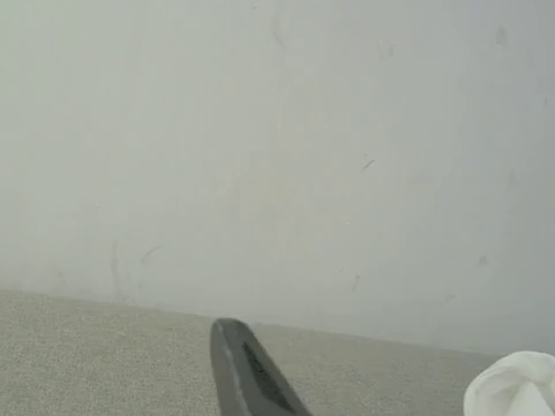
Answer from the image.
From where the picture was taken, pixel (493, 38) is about 587 millimetres away.
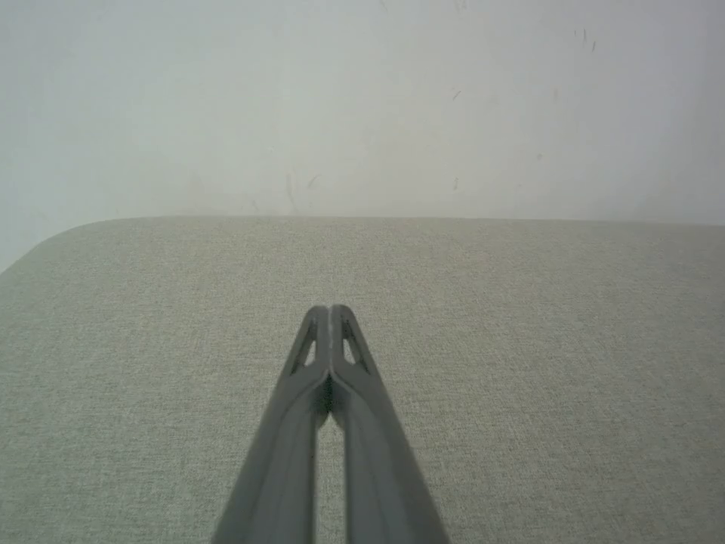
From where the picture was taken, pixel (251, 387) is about 222 millimetres away.
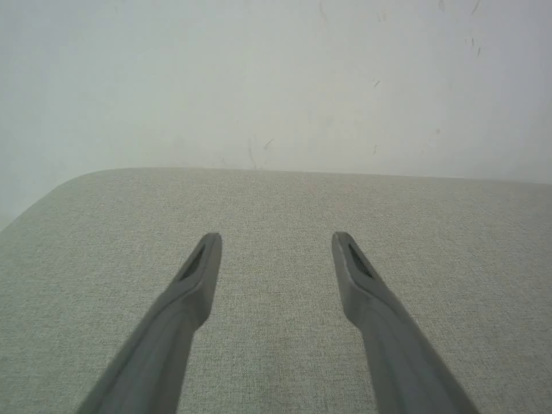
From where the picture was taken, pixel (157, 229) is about 302 millimetres away.
